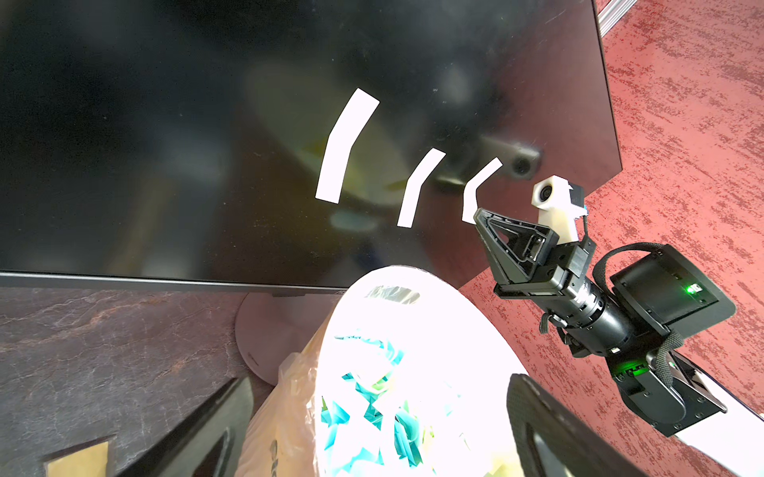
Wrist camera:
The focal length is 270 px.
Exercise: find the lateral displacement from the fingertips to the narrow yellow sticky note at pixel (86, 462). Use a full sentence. The side-to-side move that centers the gripper on the narrow yellow sticky note at pixel (86, 462) is 11.5 inches left.
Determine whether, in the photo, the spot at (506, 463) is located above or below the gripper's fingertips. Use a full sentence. In the photo, the spot at (506, 463) is below the gripper's fingertips.
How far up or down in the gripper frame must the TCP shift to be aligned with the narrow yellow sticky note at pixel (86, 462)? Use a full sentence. To line the gripper up with the narrow yellow sticky note at pixel (86, 462) in its own frame, it must move 8.6 inches down.
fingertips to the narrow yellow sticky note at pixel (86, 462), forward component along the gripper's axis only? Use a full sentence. The axial distance from the jaws to the narrow yellow sticky note at pixel (86, 462) is 3.1 inches.
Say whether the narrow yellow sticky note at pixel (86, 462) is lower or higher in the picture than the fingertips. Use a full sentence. The narrow yellow sticky note at pixel (86, 462) is lower in the picture.
